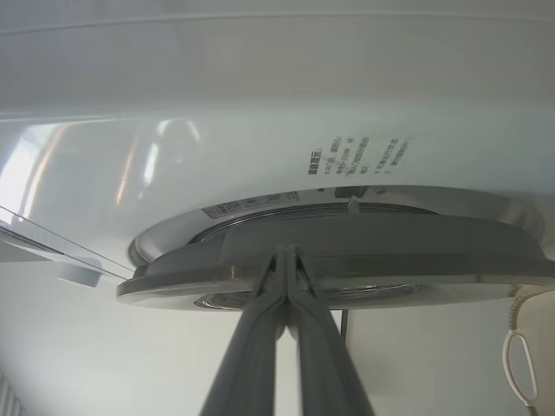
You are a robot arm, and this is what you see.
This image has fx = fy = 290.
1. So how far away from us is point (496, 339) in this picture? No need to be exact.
0.65 m
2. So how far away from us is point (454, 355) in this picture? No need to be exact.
0.80 m
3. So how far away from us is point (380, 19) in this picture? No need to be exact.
0.09 m
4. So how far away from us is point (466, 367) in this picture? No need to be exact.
0.75 m
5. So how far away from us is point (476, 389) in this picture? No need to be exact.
0.71 m
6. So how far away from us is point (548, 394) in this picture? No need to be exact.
0.38 m
